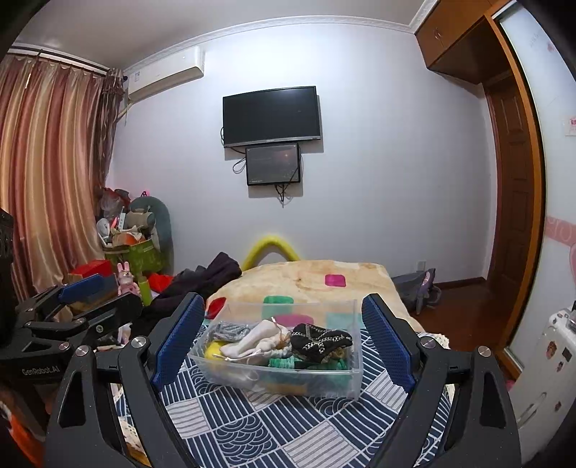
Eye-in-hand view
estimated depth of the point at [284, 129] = 1466 millimeters
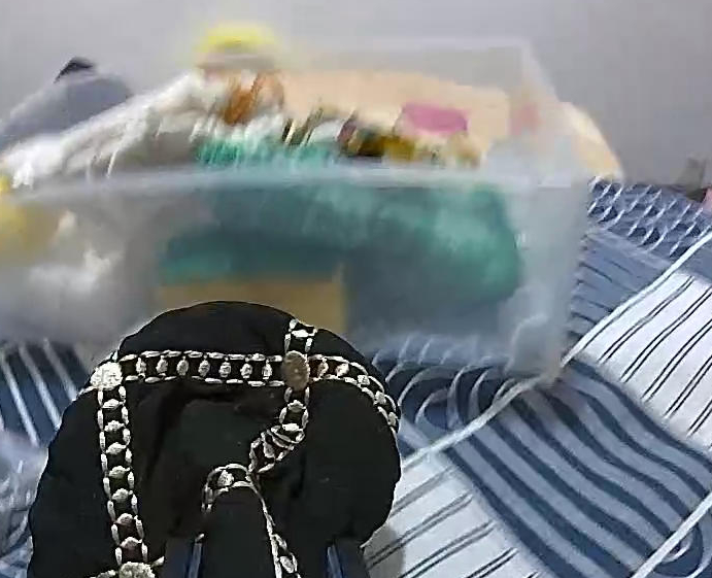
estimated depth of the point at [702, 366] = 205 millimeters
